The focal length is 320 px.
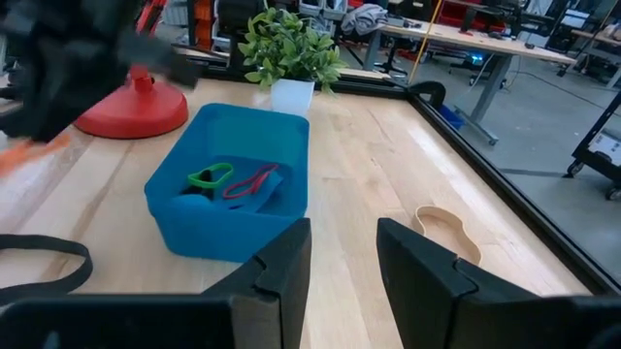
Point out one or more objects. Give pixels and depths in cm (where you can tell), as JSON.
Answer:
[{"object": "bin", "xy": [228, 184], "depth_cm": 35.6}, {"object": "green band", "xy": [211, 176]}, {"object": "red band", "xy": [250, 181]}]

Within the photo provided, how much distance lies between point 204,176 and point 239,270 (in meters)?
0.29

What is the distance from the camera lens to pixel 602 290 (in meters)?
0.31

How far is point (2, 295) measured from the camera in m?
0.22

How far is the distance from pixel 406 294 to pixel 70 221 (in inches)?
12.45

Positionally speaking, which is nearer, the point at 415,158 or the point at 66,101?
the point at 66,101

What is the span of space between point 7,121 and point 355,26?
199.3 centimetres

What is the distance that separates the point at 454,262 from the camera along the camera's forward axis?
72 millimetres

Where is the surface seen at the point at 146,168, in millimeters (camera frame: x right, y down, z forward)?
(-193, -11, 362)

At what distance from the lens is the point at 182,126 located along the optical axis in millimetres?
451

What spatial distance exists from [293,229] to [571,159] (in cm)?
349.2

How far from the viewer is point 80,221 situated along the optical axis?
0.28 meters

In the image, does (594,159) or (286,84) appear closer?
(286,84)

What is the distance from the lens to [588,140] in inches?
92.36

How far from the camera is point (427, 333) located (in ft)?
0.23

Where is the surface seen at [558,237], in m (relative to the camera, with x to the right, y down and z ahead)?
(0.290, 0.070, 0.366)

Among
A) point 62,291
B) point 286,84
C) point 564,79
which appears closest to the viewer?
point 62,291

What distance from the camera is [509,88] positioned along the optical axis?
434.0cm
